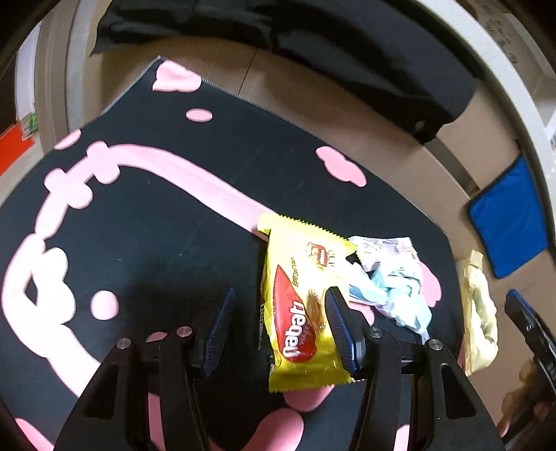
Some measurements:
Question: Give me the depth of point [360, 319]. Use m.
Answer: Somewhere near 0.085 meters.

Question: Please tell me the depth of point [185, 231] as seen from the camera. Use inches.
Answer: It's 5.5 inches away.

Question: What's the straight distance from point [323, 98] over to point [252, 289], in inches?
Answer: Somewhere around 10.7 inches.

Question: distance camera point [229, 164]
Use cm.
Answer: About 19.5 centimeters.

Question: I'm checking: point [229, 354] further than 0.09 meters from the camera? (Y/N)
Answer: Y

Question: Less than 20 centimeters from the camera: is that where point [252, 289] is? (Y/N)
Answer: Y

